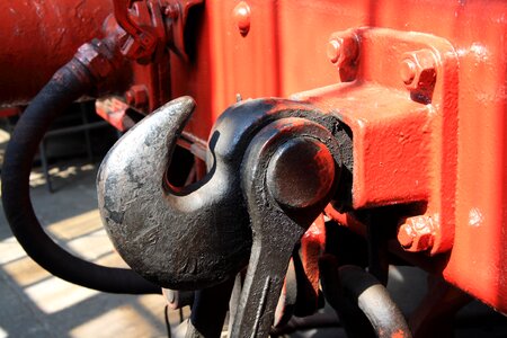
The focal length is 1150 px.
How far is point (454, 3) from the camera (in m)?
1.148
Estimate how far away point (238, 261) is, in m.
1.207
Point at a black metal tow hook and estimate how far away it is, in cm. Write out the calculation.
Position in the image: (225, 203)
Edges: (113, 241), (340, 156)
Apparent size = √((340 - 113)² + (241 - 156)²) = 242 px
True size ≈ 24.5 cm
Distance from the camera = focal length · true size / apparent size = 1150 · 24.5 / 242 = 116.4 cm
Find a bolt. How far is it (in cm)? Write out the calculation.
Position in the image: (301, 172)
Edges: (281, 203), (320, 142)
Apparent size = √((320 - 281)² + (203 - 142)²) = 72 px
True size ≈ 7.2 cm
Distance from the camera = focal length · true size / apparent size = 1150 · 7.2 / 72 = 115.0 cm
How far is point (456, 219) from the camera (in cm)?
120.5
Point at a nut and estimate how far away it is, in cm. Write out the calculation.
Position in the image: (418, 69)
Edges: (415, 89), (423, 50)
Apparent size = √((423 - 415)² + (89 - 50)²) = 40 px
True size ≈ 4.1 cm
Distance from the camera = focal length · true size / apparent size = 1150 · 4.1 / 40 = 117.9 cm
